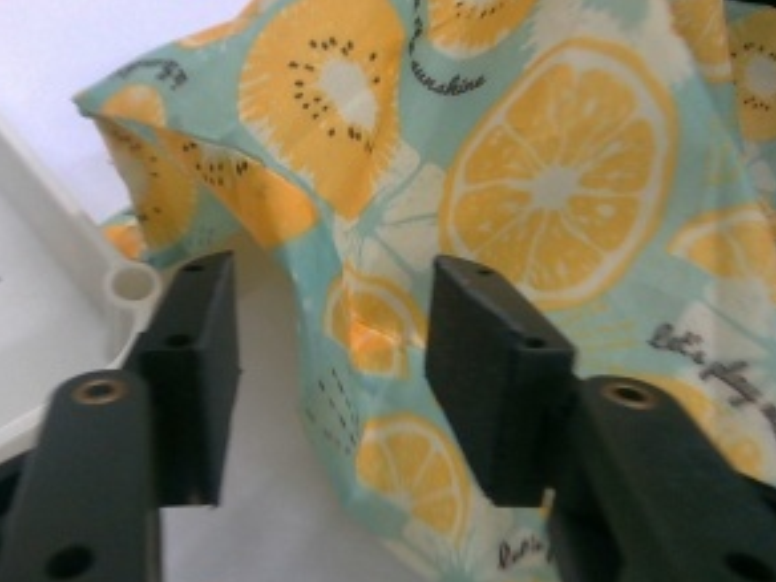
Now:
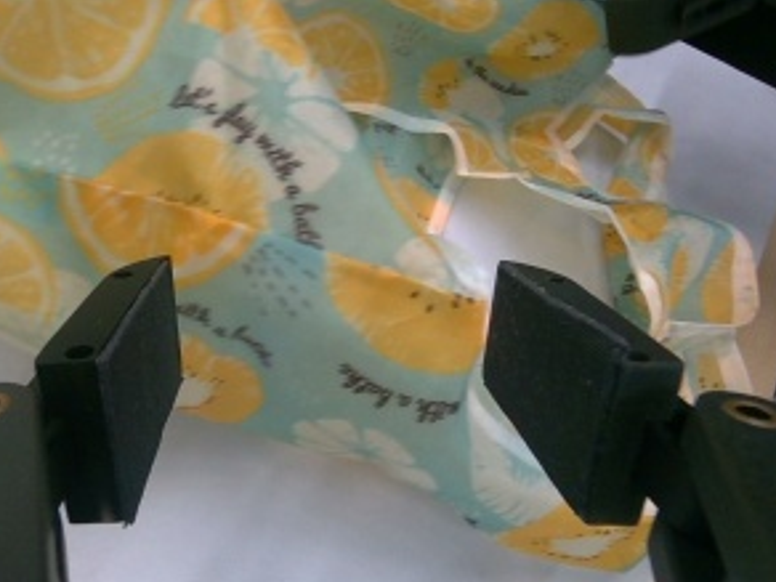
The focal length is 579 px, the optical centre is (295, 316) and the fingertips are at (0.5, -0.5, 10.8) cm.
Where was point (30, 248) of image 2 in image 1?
[450, 460]
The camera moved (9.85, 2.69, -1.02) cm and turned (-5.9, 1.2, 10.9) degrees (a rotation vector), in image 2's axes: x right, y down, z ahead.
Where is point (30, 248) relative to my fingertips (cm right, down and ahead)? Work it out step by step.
Match in image 1: (450, 460)
Lens distortion: small
Without the rotation = (450, 460) rotated by (5.9, -1.2, -10.9) degrees = (453, 368)
Disparity in x = 453 − 30 = 423 px
Pixels from centre = 453 − 295 = 158 px
Depth = (focal length × move right − pixels from centre × move ahead) / disparity = (579 × 9.85 − 158 × (-1.02)) / 423 = (5703.15 − (-161.16)) / 423 = 5864.31 / 423 = 13.9 cm
Right of the camera = (x − centre x) × depth / focal length = (30 − 295) × 13.9 / 579 = -6.4 cm
Down from the camera = (y − centre y) × depth / focal length = (248 − 316) × 13.9 / 579 = -1.6 cm
Offset = (right, down, depth) − fingertips = (-6.4, -1.6, 13.9) − (0.5, -0.5, 10.8) = (-6.9, -1.1, 3.1) cm
Is that point where the fingertips would close? no
